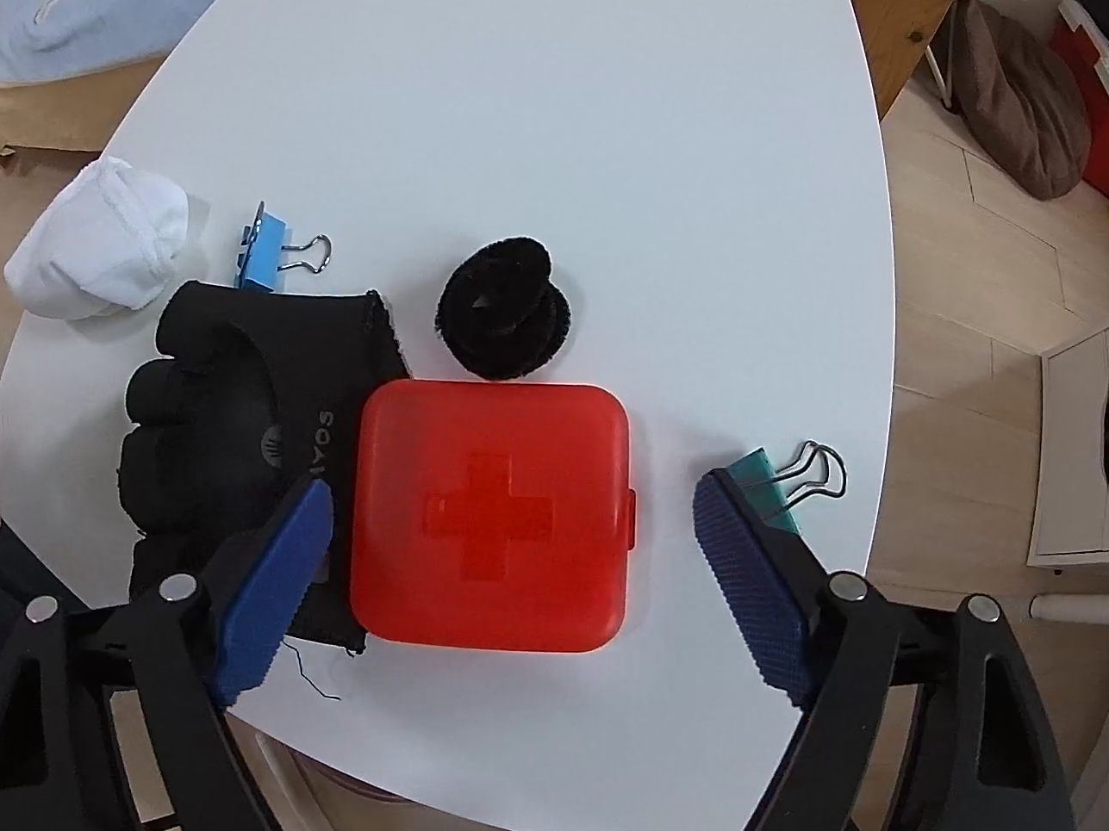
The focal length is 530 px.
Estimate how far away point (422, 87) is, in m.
0.178
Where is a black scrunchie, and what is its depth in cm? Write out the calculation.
Pixel: (501, 309)
Edges: (468, 258), (543, 365)
Size in the image = √((543 - 468)² + (365 - 258)²) = 131 px
True size ≈ 3.4 cm
Distance = focal length × true size / size in the image = 530 × 3.4 / 131 = 13.8 cm
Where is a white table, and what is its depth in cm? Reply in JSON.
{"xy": [510, 85], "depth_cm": 17.4}
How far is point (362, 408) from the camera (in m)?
0.134
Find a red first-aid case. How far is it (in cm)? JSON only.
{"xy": [493, 516], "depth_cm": 10.9}
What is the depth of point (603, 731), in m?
0.108
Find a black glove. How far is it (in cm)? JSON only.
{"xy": [226, 412], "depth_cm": 12.8}
